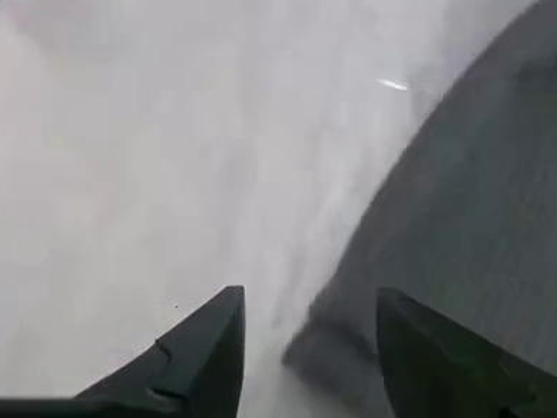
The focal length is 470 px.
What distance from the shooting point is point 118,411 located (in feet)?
0.114

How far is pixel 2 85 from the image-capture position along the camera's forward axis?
0.181 metres

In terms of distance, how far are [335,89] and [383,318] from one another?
0.110 metres

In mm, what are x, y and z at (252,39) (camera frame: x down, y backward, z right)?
(-70, -195, -11)

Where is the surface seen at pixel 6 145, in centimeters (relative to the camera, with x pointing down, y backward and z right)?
(-2.4, -17.0, -10.1)

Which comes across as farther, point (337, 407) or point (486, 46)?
point (486, 46)

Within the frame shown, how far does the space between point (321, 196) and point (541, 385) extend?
10.9 centimetres

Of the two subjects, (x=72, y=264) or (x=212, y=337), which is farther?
(x=72, y=264)

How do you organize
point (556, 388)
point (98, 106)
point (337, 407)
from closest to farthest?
point (556, 388) < point (337, 407) < point (98, 106)

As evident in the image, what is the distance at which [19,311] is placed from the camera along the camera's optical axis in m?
0.145

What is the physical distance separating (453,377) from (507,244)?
107 millimetres

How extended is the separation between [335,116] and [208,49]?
6.0 centimetres

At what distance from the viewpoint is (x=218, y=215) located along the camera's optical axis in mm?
161

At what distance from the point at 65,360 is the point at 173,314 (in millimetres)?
36

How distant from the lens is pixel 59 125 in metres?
0.174

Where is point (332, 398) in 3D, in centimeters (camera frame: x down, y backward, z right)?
(5.7, -13.9, 1.6)

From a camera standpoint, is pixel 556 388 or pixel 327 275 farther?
pixel 327 275

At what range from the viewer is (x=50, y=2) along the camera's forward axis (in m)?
0.199

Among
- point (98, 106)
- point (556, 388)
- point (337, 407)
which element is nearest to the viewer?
point (556, 388)

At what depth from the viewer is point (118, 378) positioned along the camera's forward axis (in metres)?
0.061

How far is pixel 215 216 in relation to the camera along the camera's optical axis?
161 mm

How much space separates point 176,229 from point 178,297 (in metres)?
0.024

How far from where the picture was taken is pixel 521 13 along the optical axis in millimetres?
207
